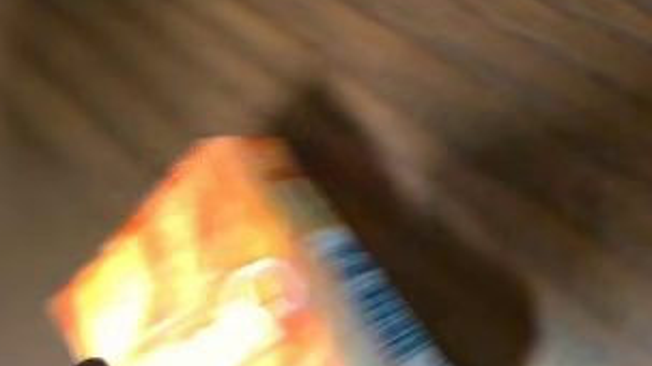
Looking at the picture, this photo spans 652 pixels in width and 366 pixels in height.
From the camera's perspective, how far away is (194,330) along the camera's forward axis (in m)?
0.131

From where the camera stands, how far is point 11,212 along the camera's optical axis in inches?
8.05

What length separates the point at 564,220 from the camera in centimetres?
12.6

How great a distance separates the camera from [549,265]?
5.04 inches

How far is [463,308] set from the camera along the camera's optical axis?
137 millimetres

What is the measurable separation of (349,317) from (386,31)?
5.9cm

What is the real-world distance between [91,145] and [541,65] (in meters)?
0.119

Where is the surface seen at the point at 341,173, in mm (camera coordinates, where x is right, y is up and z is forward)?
(4, 2, 150)

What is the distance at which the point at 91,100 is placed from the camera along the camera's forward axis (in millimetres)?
188

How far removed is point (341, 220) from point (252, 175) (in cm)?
2.4

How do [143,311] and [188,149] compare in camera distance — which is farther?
[188,149]

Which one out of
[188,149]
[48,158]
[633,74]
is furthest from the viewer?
[48,158]

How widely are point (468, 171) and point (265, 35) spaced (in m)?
0.057

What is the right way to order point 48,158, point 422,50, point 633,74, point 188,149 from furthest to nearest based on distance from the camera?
point 48,158 > point 188,149 > point 422,50 > point 633,74

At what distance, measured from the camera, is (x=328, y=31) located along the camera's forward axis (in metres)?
0.151

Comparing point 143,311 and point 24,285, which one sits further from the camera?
point 24,285

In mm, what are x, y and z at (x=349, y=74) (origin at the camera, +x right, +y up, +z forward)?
(5, 23, 149)

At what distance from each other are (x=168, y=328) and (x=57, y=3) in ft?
0.352

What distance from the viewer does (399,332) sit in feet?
0.438

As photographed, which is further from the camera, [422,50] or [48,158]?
[48,158]

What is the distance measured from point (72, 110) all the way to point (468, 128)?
112 millimetres

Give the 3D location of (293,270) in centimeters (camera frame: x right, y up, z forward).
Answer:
(-0.5, -1.5, 12.6)

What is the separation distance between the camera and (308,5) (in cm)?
15.3
